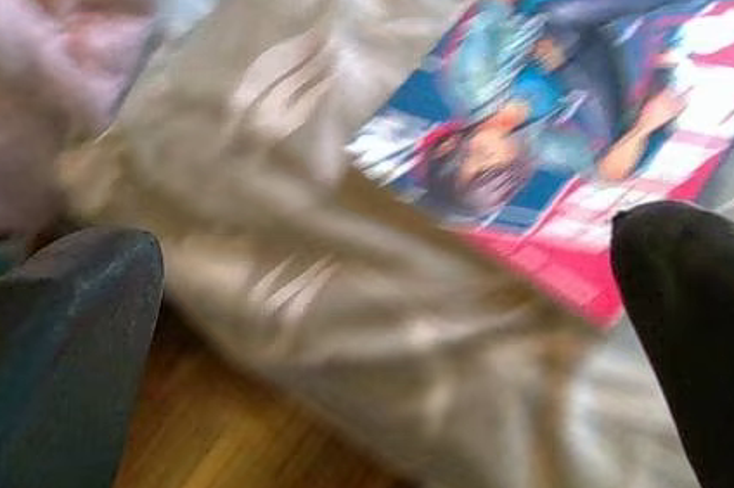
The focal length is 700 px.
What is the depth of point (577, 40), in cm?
37.6
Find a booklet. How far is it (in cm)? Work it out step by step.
Pixel: (591, 89)
Edges: (466, 11), (710, 172)
Size in the image = sqrt((710 - 466)**2 + (172 - 11)**2) = 292 px
Real size ~ 15.3 cm
Depth = focal length * real size / size in the image = 700 * 15.3 / 292 = 36.7 cm
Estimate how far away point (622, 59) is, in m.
0.370
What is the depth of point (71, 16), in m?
0.372
